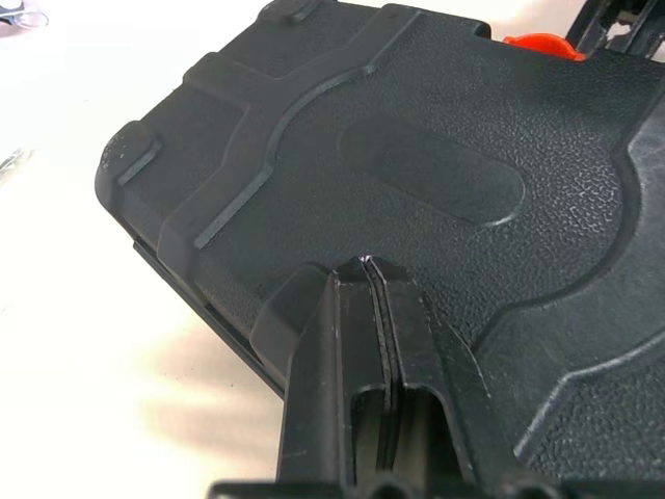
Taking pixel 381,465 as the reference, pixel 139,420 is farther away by eleven centimetres.
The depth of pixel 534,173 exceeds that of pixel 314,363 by six centimetres.
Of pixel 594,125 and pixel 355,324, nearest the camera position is pixel 355,324.
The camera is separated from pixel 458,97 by fourteen centimetres.
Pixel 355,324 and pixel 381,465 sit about two centimetres from each other.
